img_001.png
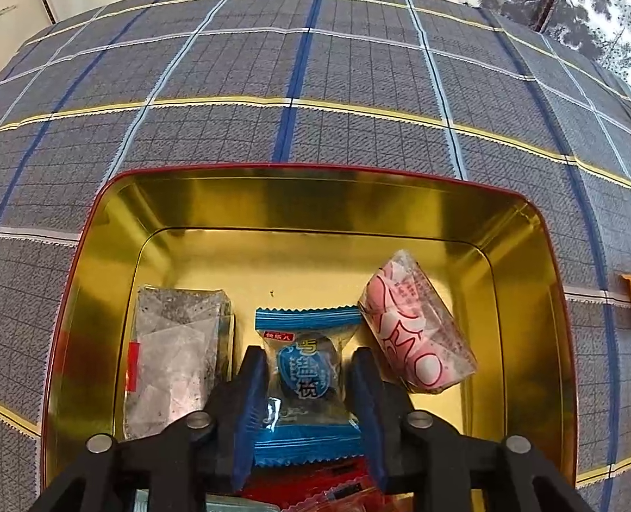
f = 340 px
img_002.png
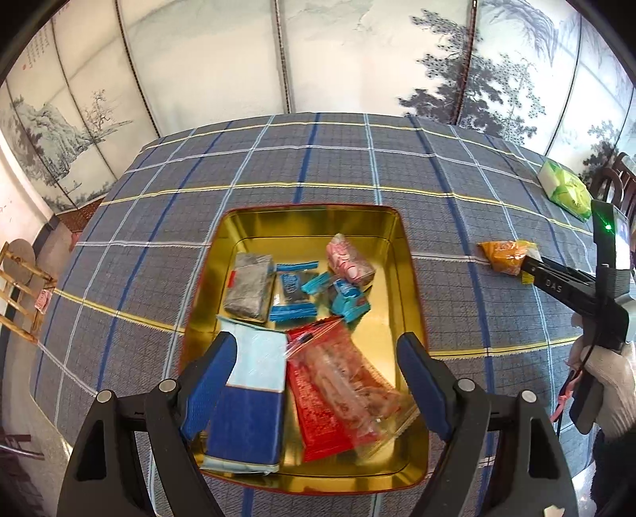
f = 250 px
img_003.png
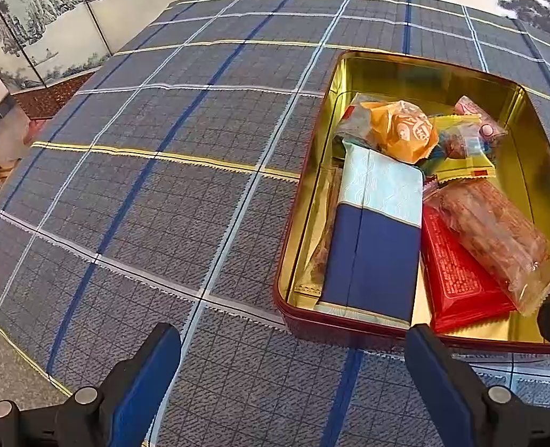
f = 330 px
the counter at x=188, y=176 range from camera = 0.268 m
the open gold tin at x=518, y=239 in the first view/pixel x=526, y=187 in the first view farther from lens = pixel x=526, y=187 in the first view
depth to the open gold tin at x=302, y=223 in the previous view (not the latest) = 0.251 m
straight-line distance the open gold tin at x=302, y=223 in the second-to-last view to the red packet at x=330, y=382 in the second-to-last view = 0.159 m
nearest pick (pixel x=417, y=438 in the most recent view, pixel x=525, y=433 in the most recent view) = pixel x=525, y=433 in the most recent view
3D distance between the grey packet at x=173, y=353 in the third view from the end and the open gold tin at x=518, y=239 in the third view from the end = 0.143 m
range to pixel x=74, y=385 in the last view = 0.183 m
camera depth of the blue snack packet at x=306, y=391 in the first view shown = 0.109 m
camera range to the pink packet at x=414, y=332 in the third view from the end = 0.108 m
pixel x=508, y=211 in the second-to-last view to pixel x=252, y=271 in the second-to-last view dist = 0.376 m
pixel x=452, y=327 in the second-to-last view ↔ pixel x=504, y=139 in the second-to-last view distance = 0.788 m
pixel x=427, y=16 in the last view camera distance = 0.404 m
